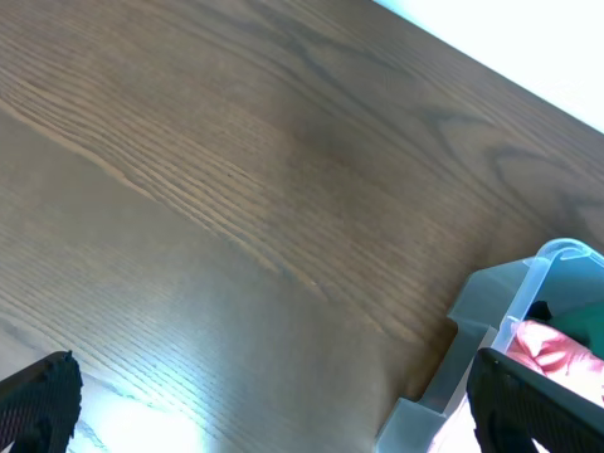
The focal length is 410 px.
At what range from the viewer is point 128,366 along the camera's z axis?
1.350ft

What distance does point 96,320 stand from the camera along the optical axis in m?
0.411

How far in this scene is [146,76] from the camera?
0.456m

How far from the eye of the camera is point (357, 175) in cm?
48.6

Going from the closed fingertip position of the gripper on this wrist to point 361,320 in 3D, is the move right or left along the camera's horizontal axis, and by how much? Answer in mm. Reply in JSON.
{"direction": "right", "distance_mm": 75}

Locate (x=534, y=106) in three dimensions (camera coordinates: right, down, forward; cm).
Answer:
(29.0, -15.1, 53.9)

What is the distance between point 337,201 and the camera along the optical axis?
47.7 centimetres

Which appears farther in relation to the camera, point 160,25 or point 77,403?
point 160,25

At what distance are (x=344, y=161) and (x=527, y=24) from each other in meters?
0.239

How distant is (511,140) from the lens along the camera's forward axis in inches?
20.77

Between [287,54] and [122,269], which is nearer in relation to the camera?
[122,269]

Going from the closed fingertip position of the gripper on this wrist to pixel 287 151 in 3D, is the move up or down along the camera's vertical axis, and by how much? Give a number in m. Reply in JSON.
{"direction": "up", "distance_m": 0.120}

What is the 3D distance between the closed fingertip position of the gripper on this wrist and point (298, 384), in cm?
37.2

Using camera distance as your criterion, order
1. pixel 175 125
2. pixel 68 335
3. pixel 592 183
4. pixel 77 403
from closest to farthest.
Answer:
pixel 77 403
pixel 68 335
pixel 175 125
pixel 592 183

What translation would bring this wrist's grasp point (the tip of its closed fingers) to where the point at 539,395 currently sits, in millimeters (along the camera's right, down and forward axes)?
(51, -5, -21)

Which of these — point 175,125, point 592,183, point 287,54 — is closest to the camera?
point 175,125

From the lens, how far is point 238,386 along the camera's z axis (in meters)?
0.429

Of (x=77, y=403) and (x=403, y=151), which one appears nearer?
(x=77, y=403)

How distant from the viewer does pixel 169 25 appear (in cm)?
47.0

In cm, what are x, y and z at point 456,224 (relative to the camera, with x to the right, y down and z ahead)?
(18.0, -0.2, 49.9)

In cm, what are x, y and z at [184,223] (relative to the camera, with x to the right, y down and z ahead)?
(-13.0, -0.3, 44.1)

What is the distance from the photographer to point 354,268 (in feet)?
1.539

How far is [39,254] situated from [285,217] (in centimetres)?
26.8

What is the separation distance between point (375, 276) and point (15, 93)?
455 mm

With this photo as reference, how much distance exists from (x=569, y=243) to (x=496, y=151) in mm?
186

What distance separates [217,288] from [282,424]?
0.525 ft

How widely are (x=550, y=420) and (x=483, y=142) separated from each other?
504 mm
